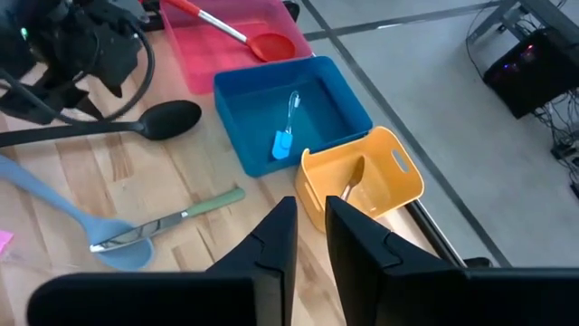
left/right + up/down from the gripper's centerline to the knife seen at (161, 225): Jog 188mm left and 173mm down.
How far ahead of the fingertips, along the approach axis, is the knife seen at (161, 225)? Roughly 257mm ahead of the tips.
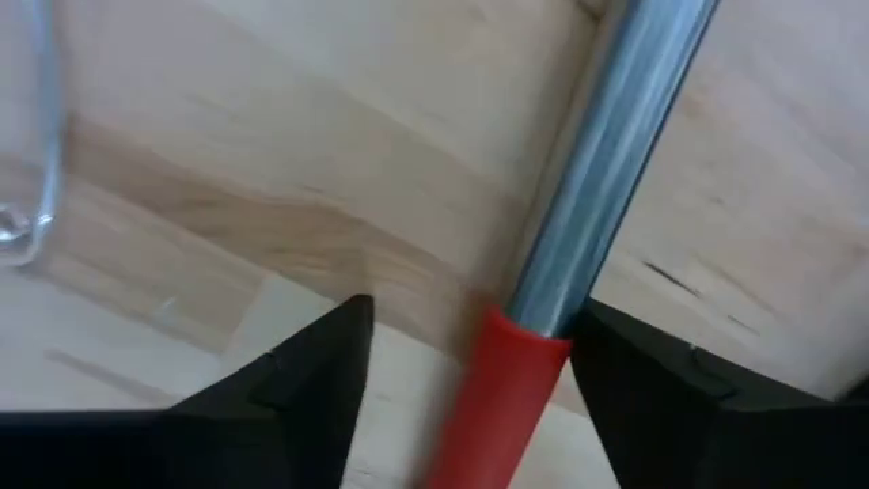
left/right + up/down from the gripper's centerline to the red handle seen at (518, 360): Jog 8mm right and 2mm down.
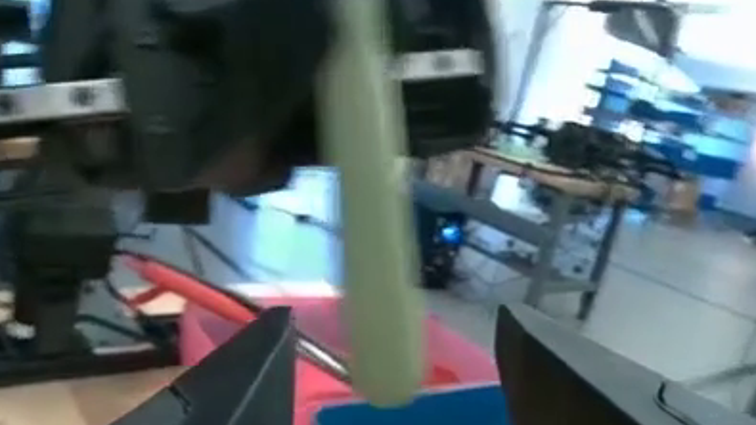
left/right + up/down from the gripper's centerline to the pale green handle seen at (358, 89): Jog 8mm left and 37mm up.
